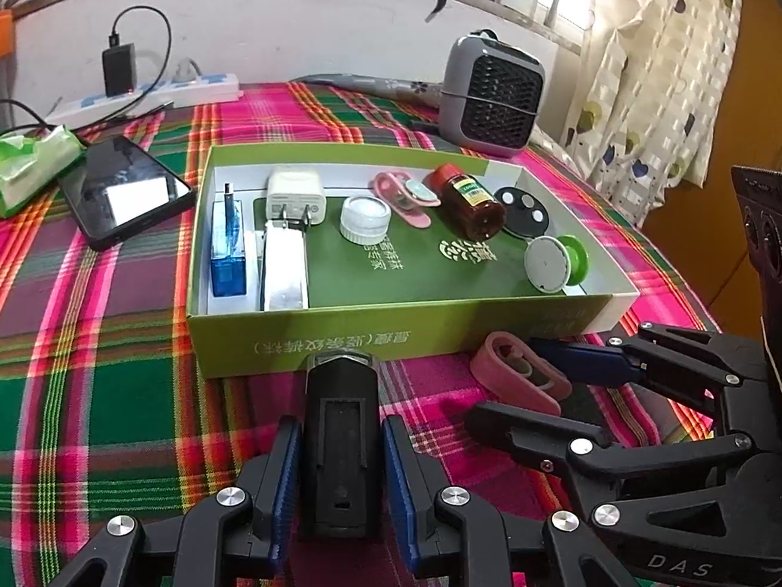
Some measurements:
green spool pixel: (x=556, y=263)
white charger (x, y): (x=296, y=197)
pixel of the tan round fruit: No tan round fruit in this image
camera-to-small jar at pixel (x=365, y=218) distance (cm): 19
